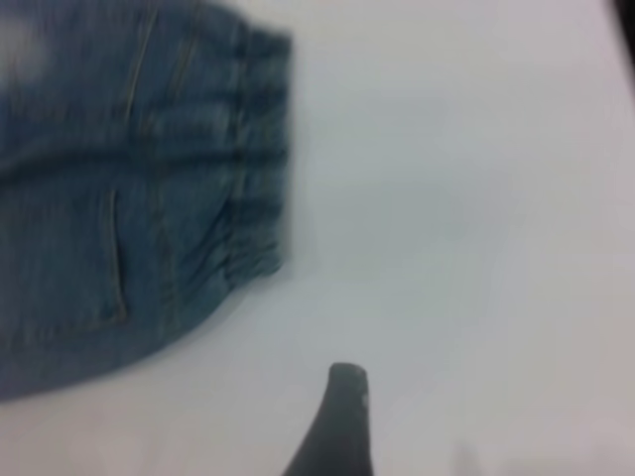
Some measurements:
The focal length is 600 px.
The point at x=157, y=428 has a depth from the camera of 42 cm.
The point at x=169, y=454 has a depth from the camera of 41 cm.
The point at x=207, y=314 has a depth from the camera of 43 cm.
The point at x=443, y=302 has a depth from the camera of 41 cm.
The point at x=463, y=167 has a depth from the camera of 44 cm.
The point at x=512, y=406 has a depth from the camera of 38 cm.
